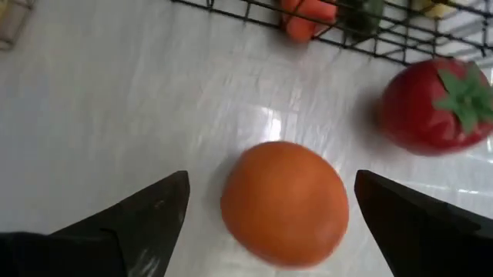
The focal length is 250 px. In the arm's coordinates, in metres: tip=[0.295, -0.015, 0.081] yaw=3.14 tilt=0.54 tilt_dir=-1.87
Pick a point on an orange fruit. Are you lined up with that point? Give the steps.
Orange fruit: pixel (285, 201)
Spot straight below the gripper: (261, 181)
Gap right in the picture ≈ 0.012 m
Gap up in the picture ≈ -0.011 m
Picture right, in the arm's axes = (cos(yaw), sin(yaw)) = (cos(3.14), sin(3.14)) = (-1.000, 0.002)
Picture up, in the arm's axes = (-sin(yaw), cos(yaw)) = (-0.002, -1.000)
Move = gap right × picture right + gap up × picture up = 0.012 × (-1.000, 0.002) + (-0.011) × (-0.002, -1.000) = (-0.012, 0.011) m
Goal = tip + move = (0.295, -0.015) + (-0.012, 0.011) = (0.283, -0.004) m
Distance to move = √((-0.012)² + 0.011²) = 0.016 m
Lined up (within 0.02 m)? 0.016 < 0.02, so yes
